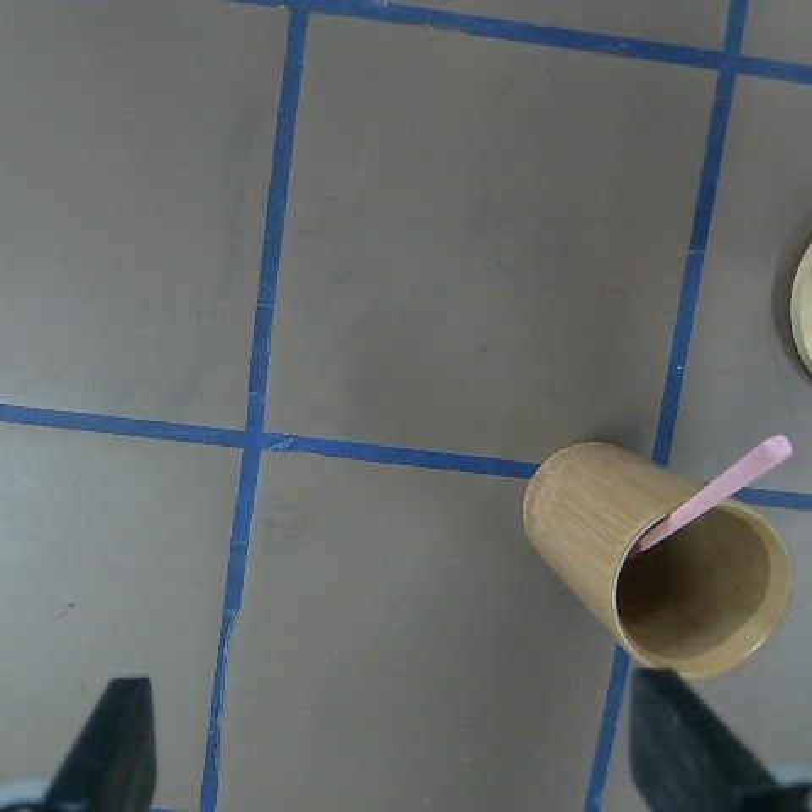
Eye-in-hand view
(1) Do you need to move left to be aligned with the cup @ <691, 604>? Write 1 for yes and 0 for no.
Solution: 0
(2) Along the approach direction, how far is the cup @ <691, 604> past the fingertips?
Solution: 0.228 m.
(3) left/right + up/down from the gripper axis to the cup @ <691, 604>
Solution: 0.169 m to the right / 0.067 m down.
